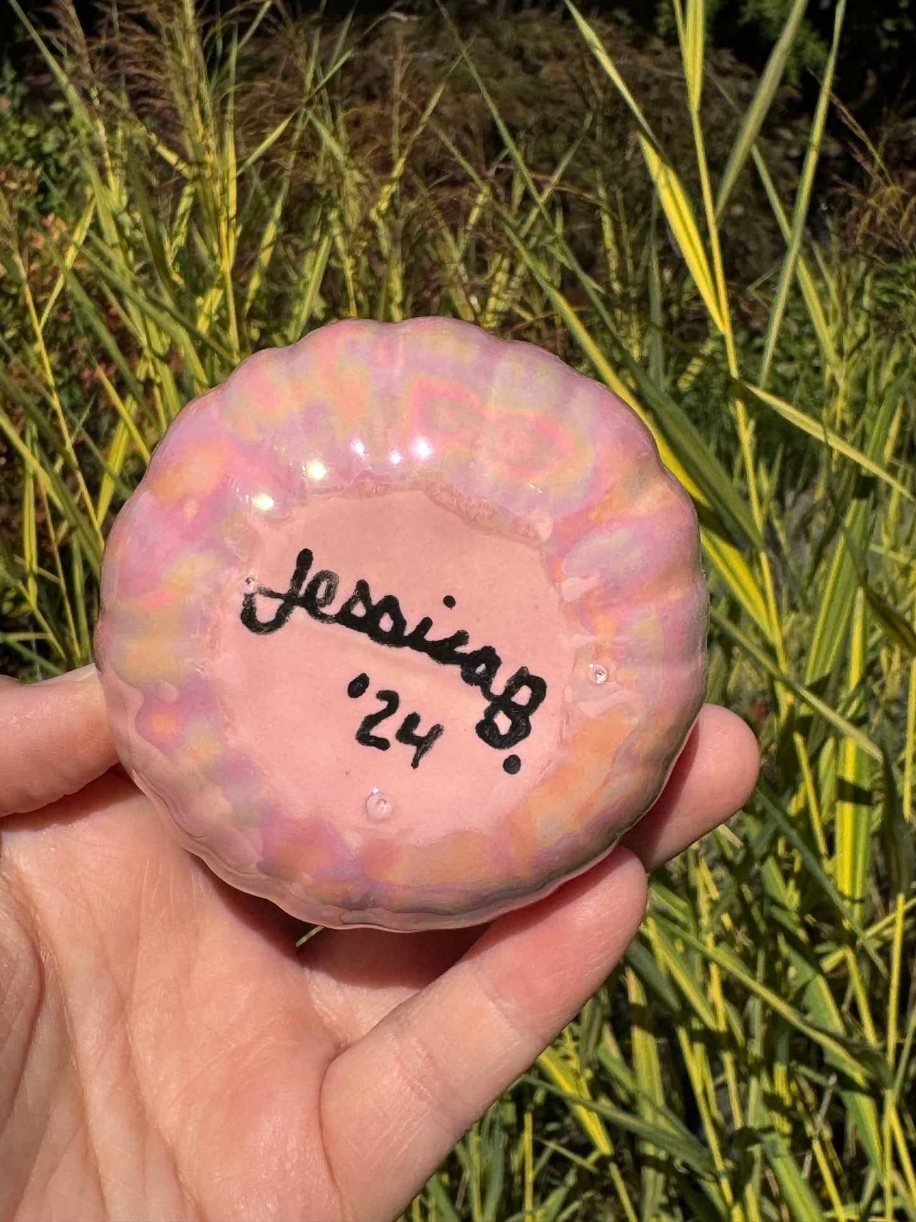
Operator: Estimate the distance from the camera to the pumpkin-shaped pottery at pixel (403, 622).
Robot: 0.245 m
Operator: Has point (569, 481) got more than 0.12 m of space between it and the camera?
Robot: yes
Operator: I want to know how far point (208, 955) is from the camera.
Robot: 0.274 m
